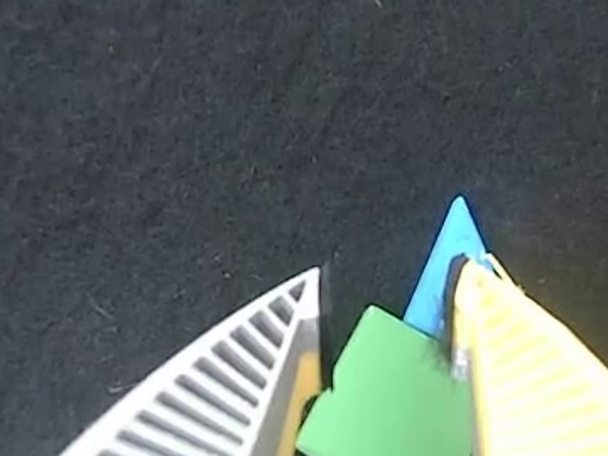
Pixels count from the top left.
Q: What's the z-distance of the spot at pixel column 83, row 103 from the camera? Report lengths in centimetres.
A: 19.2 cm.
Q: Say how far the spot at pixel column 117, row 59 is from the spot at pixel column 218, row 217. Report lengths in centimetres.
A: 4.8 cm.
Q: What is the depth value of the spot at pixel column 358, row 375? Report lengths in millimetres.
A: 172 mm.
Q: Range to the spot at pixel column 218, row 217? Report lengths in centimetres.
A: 18.7 cm.
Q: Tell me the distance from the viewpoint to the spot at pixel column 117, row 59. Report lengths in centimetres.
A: 19.5 cm.
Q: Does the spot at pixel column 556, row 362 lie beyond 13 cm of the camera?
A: No.
